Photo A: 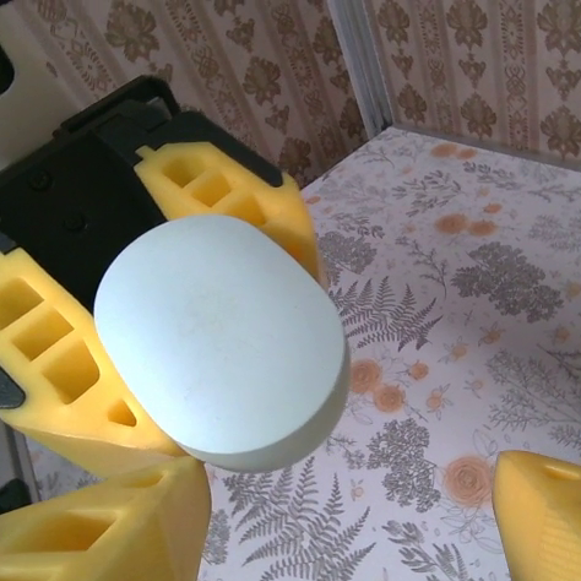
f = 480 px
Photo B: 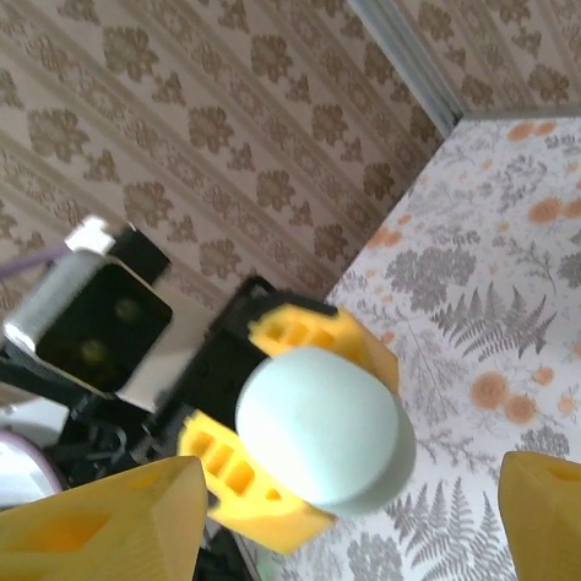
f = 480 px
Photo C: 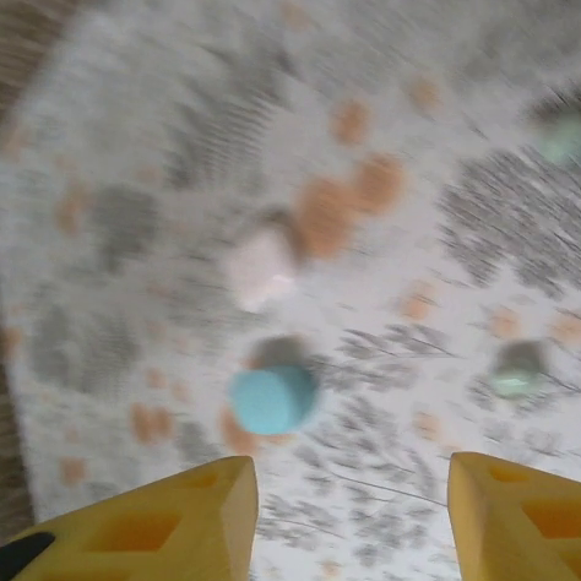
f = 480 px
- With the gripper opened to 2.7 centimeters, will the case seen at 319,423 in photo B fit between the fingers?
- No
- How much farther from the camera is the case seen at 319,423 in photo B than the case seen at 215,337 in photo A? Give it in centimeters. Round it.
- 5 centimeters
